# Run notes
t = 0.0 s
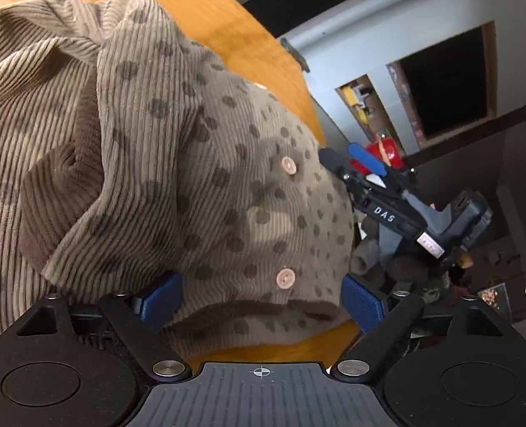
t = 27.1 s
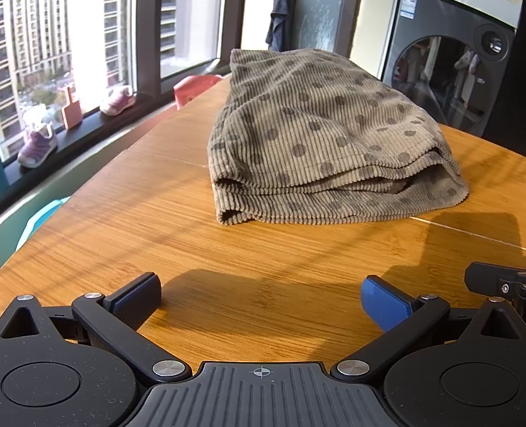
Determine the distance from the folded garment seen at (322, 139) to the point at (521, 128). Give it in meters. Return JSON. {"answer_m": 1.62}
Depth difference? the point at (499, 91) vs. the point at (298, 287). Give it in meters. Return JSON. {"answer_m": 0.93}
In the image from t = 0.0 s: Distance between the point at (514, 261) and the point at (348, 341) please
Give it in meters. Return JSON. {"answer_m": 6.34}
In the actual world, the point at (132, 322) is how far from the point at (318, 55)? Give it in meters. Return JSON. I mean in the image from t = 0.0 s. {"answer_m": 2.49}
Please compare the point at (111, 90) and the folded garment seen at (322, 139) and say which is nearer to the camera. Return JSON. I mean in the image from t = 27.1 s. {"answer": "folded garment seen at (322, 139)"}
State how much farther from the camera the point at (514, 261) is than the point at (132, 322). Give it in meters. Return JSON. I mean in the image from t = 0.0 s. {"answer_m": 4.42}
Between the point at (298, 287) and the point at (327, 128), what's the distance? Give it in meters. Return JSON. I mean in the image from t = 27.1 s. {"answer_m": 0.12}
